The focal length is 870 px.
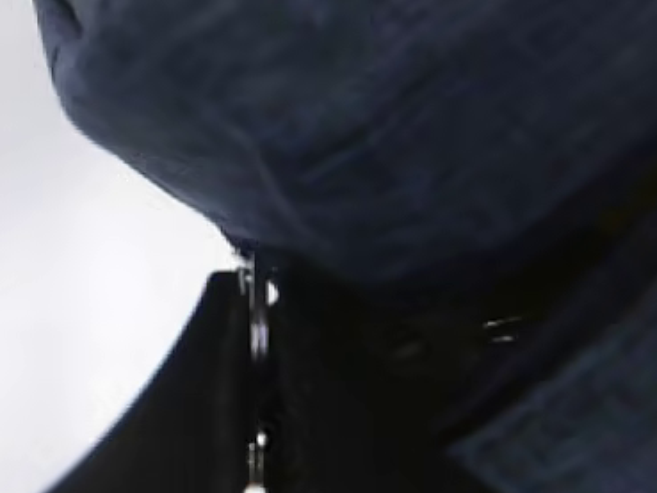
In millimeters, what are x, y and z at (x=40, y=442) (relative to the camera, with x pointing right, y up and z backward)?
(-94, -63, -288)

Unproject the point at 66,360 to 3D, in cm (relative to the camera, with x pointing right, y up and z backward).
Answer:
(-8.5, -3.7, -28.3)

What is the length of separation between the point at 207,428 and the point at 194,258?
0.200 meters

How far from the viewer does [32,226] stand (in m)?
0.273

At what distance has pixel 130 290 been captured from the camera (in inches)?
11.02

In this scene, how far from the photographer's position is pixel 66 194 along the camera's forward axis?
27.1 cm

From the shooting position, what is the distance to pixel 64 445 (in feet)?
0.949

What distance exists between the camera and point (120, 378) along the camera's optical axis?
0.286m

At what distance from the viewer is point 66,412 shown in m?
0.287

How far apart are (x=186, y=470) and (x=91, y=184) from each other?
0.684 ft

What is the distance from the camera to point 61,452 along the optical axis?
29.0cm

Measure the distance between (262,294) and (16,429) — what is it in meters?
0.204

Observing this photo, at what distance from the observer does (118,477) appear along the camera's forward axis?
0.244 ft

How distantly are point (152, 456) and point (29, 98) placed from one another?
0.211m

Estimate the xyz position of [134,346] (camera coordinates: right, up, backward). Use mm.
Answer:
(-63, -32, -284)

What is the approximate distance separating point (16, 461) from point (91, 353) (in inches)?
1.73

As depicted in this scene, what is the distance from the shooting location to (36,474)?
11.44 inches
